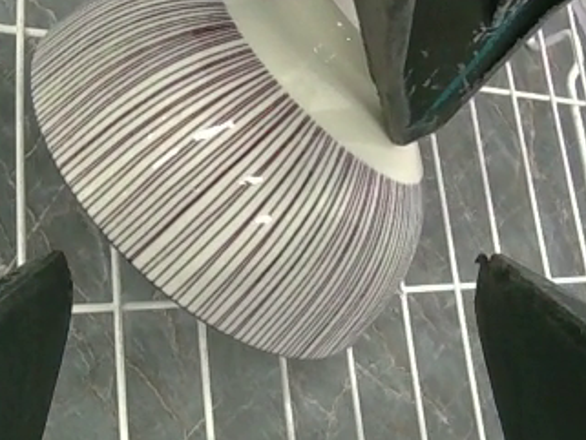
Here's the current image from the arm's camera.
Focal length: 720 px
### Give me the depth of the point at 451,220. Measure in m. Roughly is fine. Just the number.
0.34

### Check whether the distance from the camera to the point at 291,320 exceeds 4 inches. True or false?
true

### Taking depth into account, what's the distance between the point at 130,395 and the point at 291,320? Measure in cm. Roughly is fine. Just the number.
11

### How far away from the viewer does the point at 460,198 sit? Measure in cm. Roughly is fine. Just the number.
35

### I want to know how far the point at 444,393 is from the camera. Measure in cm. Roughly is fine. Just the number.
31

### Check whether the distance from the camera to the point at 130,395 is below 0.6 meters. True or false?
true

